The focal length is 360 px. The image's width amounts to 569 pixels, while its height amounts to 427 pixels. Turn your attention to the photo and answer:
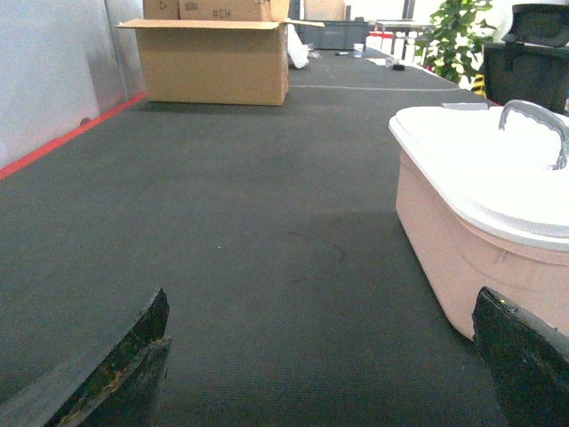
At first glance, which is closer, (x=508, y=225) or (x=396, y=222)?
(x=508, y=225)

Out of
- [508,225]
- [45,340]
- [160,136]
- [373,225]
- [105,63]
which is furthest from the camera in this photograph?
[105,63]

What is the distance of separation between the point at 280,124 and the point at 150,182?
0.455 m

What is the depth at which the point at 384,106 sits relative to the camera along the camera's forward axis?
3.937 ft

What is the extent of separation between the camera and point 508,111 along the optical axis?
0.399 metres

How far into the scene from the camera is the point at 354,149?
0.834m

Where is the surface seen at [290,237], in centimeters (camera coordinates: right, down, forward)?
(0.0, 2.5, 51.3)

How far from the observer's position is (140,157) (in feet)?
2.547

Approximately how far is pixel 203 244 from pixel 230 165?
286mm

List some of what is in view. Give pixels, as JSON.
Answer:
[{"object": "cardboard carton", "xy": [213, 58]}]

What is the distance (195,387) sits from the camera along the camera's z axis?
31.7cm

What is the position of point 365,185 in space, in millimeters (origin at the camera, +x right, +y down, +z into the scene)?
(141, -65, 668)

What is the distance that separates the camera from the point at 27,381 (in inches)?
12.58

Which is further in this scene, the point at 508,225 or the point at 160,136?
the point at 160,136

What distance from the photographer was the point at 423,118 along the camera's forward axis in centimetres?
45.9

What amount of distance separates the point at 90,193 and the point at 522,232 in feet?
2.104

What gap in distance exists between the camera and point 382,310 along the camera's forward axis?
393 mm

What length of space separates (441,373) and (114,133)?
0.895 m
